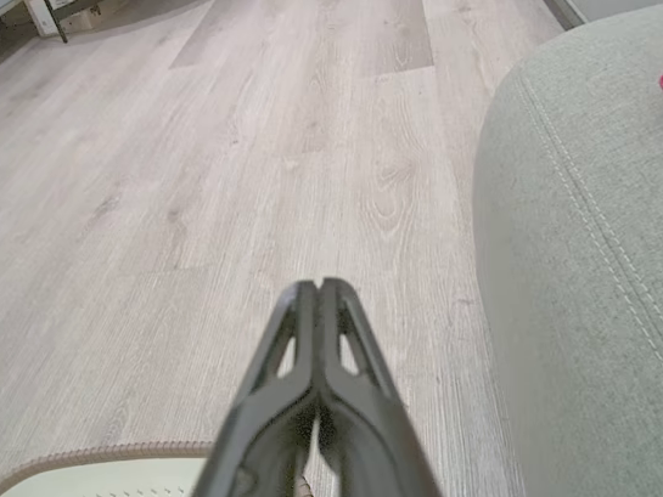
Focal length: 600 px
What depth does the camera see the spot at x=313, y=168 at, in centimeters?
106.8 centimeters
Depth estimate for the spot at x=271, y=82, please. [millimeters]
1420 millimeters
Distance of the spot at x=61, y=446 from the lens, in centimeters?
70.7 centimeters
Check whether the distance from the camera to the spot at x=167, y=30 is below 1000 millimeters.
No
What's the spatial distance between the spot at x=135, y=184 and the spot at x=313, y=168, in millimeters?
366 millimeters
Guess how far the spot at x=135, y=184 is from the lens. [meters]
1.166 meters
